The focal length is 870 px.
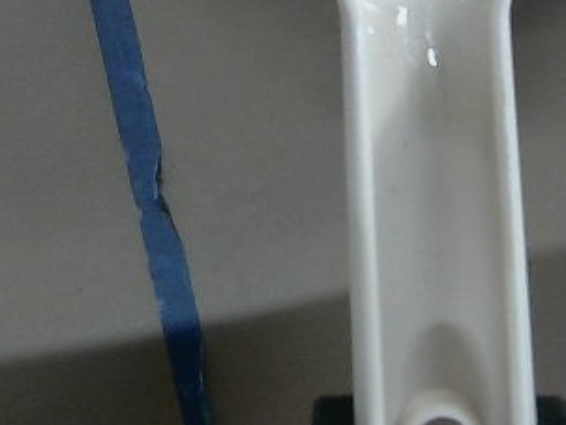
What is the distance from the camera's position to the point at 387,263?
0.153 m

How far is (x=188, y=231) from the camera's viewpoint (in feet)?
0.795

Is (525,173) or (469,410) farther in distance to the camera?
(525,173)

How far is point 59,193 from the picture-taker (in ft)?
0.802

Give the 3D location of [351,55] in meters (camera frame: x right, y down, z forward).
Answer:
(0.012, -0.028, 0.153)

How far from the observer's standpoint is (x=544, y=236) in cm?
23.2

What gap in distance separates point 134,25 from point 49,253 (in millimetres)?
67

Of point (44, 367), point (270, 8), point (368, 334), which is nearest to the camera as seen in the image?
point (368, 334)

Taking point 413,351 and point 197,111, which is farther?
point 197,111

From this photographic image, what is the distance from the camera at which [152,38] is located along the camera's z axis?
23.5 centimetres

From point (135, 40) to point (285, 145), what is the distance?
0.160ft

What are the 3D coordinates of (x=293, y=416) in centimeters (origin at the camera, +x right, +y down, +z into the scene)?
(0.3, 5.6, 24.7)

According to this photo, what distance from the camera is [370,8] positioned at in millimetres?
156

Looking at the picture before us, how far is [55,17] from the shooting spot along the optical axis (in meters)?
0.237

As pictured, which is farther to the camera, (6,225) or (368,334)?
(6,225)

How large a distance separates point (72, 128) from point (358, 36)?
11.3 cm

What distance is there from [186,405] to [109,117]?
3.24 inches

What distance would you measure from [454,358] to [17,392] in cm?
14.8

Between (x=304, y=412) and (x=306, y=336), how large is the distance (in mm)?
22

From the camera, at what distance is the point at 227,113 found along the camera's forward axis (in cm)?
23.6

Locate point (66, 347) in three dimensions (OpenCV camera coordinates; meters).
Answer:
(-0.059, 0.037, 0.251)

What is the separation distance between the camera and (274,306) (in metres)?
0.243

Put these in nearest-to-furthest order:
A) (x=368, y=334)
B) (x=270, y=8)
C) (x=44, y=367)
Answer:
(x=368, y=334) < (x=270, y=8) < (x=44, y=367)
